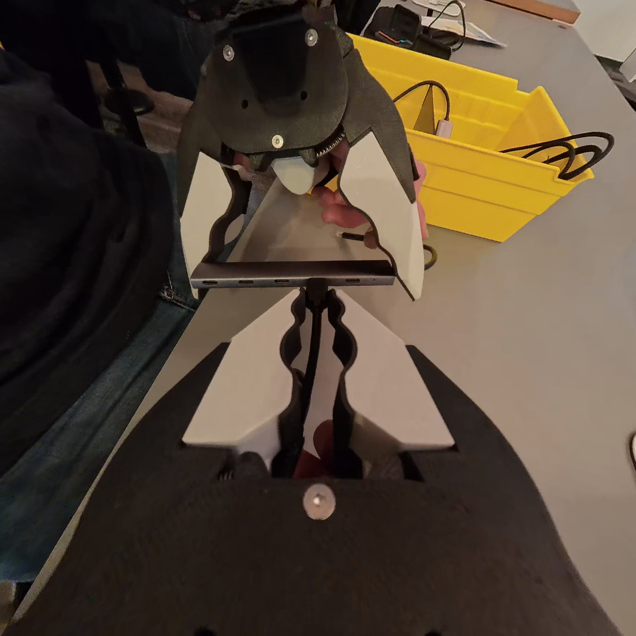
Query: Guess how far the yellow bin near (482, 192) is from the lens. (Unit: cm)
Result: Close to 29.1 centimeters.
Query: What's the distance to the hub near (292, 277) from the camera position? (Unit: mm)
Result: The camera is 158 millimeters from the hub near (292, 277).
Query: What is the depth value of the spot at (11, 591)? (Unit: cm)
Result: The depth is 58.4 centimeters.
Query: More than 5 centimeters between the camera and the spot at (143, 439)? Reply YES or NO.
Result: YES
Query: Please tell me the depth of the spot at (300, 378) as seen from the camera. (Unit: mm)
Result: Roughly 219 millimeters.
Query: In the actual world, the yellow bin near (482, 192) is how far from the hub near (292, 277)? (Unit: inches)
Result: ~10.2 inches
